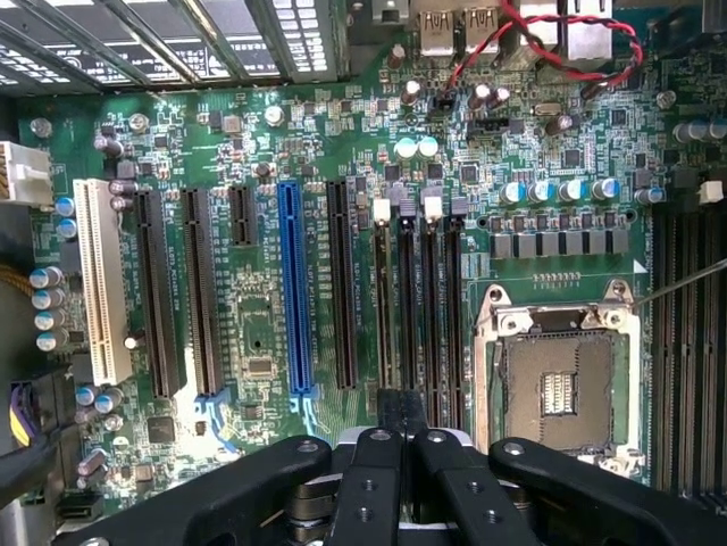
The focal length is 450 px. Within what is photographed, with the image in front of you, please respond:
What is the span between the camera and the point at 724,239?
0.198 m

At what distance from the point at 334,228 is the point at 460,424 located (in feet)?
0.346

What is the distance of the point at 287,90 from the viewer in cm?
19.3

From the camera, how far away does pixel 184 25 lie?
0.623 ft

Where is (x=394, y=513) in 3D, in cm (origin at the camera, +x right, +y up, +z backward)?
(0.6, -4.1, -7.7)

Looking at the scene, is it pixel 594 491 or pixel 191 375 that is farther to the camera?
pixel 191 375

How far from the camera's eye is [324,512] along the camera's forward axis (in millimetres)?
100

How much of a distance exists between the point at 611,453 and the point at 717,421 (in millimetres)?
52

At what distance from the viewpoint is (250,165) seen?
0.641 ft

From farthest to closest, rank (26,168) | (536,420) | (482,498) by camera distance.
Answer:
1. (536,420)
2. (26,168)
3. (482,498)

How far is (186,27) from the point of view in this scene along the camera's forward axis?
0.623 feet

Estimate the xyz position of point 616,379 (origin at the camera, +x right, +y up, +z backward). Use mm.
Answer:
(117, -47, -204)

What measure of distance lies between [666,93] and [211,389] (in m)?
0.237

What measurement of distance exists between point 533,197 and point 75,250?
20.1 cm

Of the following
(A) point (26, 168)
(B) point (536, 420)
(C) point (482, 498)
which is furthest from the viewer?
(B) point (536, 420)

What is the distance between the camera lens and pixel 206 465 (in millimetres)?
207

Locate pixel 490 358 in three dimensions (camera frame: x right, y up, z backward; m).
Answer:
(0.058, -0.036, -0.202)

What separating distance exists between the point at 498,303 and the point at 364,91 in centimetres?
11.0

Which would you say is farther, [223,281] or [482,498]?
[223,281]

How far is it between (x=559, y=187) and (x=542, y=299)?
0.166ft

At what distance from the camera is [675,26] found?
0.184 metres

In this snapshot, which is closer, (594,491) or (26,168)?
(594,491)

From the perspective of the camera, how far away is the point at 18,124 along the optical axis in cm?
19.2
